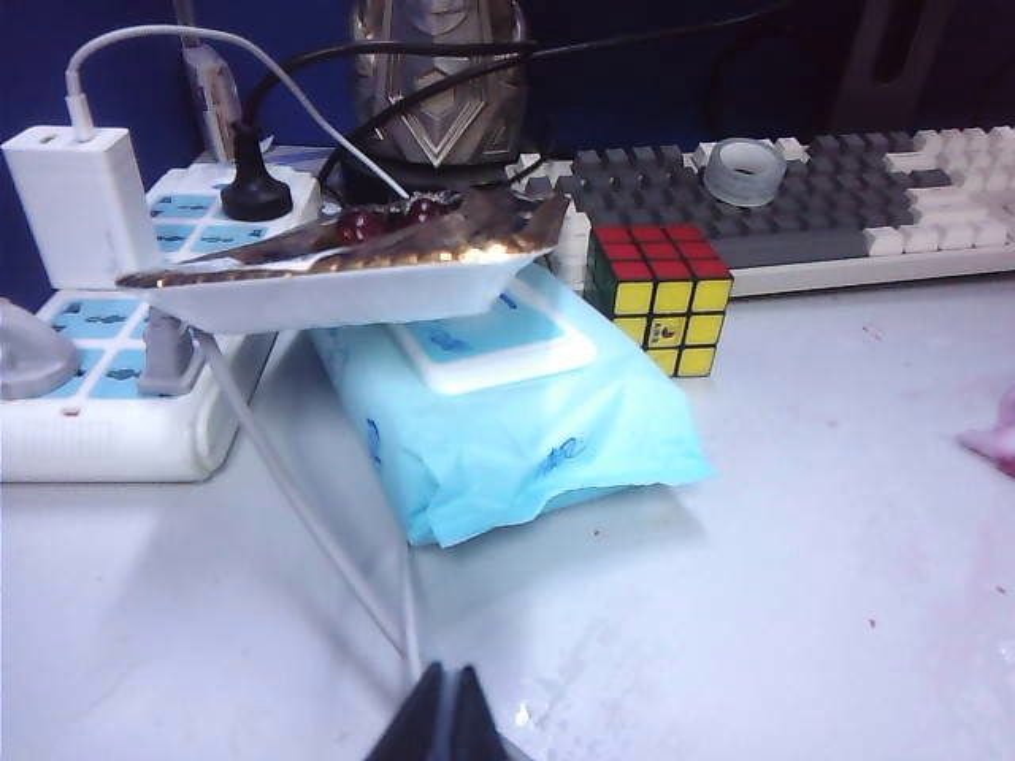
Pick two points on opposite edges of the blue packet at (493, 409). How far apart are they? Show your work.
Real span ≈ 11.4 cm
Opposite edges: (368, 451), (651, 357)
Apparent span = sqrt((651 - 368)^2 + (451 - 357)^2) = 298 px
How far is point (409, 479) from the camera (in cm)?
24.2
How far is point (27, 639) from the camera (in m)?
0.231
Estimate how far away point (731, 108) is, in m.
0.589
